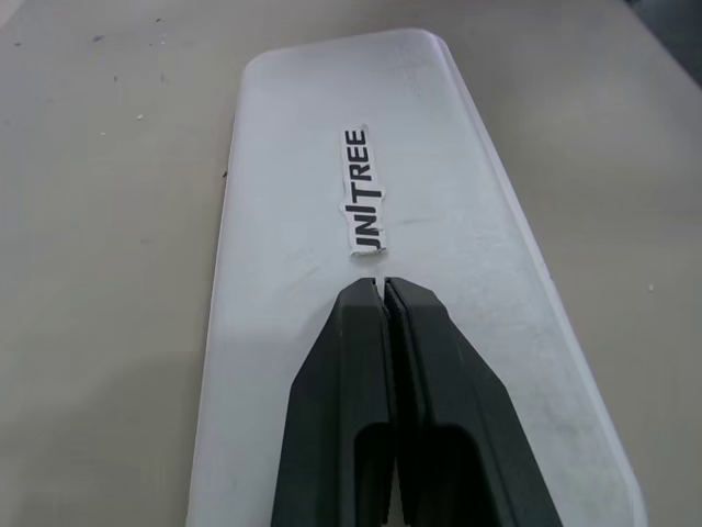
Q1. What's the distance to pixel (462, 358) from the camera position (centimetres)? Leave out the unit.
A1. 6.8

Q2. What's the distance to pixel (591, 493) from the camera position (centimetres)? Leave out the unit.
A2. 7.5

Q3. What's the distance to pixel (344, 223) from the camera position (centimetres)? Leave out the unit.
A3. 11.5

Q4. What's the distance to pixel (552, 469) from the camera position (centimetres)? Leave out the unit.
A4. 7.9

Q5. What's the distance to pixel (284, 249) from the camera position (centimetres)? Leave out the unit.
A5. 11.4

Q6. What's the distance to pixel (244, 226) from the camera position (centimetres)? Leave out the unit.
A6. 12.3

